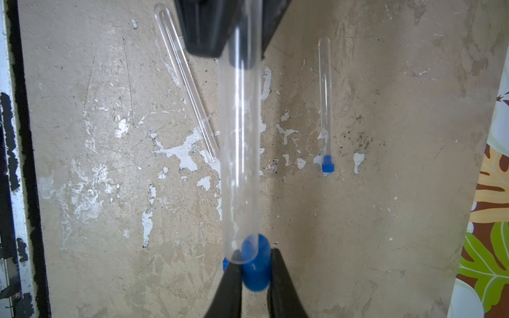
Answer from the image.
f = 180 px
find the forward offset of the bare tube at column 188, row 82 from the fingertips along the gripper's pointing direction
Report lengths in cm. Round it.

Still 14 centimetres.

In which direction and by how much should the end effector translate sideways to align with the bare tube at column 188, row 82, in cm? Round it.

My estimate is 7 centimetres to the left.

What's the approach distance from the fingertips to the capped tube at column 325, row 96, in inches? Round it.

The capped tube at column 325, row 96 is 7 inches ahead.

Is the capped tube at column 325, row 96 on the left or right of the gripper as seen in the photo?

That's right.

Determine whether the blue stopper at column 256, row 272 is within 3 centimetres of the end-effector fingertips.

yes

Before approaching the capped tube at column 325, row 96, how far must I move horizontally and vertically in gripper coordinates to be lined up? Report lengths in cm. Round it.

Shift 9 centimetres to the right and 5 centimetres up.

